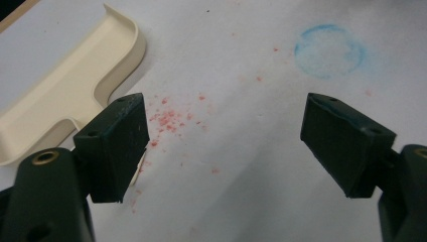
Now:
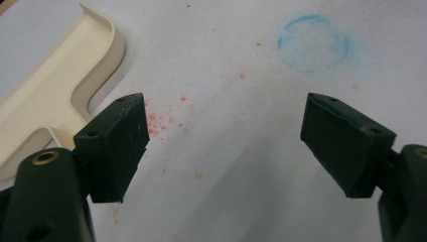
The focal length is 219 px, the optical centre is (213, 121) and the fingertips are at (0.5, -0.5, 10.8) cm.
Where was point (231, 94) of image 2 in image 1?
[248, 95]
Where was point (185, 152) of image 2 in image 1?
[203, 148]
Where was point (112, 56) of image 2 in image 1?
[134, 55]
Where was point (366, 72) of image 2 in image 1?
[379, 79]
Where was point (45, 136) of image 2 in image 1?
[69, 127]
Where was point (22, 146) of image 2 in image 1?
[46, 135]
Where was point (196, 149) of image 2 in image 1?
[213, 146]
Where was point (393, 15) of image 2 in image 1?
[407, 27]
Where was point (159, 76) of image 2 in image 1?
[178, 75]
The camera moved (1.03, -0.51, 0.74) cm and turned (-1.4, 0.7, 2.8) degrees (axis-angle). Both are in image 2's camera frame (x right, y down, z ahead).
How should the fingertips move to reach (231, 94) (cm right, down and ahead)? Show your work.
Match in image 1: (248, 95)
Lens distortion: small
Without the rotation = (248, 95) rotated by (1.4, -0.7, -2.8) degrees = (244, 88)
Disparity in x = 244 − 231 = 13 px
Pixels from centre = 244 − 213 = 31 px
Depth = (focal length × move right − pixels from centre × move ahead) ÷ disparity = (219 × 1.03 − 31 × 0.74) ÷ 13 = (225.57 − 22.94) ÷ 13 = 202.63 ÷ 13 = 15.6 cm
Right of the camera = (x − centre x) × depth ÷ focal length = (231 − 213) × 15.6 ÷ 219 = 1.3 cm
Down from the camera = (y − centre y) × depth ÷ focal length = (94 − 121) × 15.6 ÷ 219 = -1.9 cm
Offset = (right, down, depth) − fingertips = (1.3, -1.9, 15.6) − (0.5, -0.5, 10.8) = (0.8, -1.4, 4.8) cm
Is that point where the fingertips would close? no
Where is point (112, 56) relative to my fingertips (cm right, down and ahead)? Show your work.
Match in image 1: (134, 55)
Lens distortion: small
Without the rotation = (134, 55) rotated by (1.4, -0.7, -2.8) degrees = (127, 53)
Disparity in x = 127 − 112 = 15 px
Pixels from centre = 127 − 213 = -86 px
Depth = (focal length × move right − pixels from centre × move ahead) ÷ disparity = (219 × 1.03 − (-86) × 0.74) ÷ 15 = (225.57 − (-63.64)) ÷ 15 = 289.21 ÷ 15 = 19.3 cm
Right of the camera = (x − centre x) × depth ÷ focal length = (112 − 213) × 19.3 ÷ 219 = -8.9 cm
Down from the camera = (y − centre y) × depth ÷ focal length = (56 − 121) × 19.3 ÷ 219 = -5.7 cm
Offset = (right, down, depth) − fingertips = (-8.9, -5.7, 19.3) − (0.5, -0.5, 10.8) = (-9.4, -5.2, 8.5) cm
Is that point where the fingertips would close? no
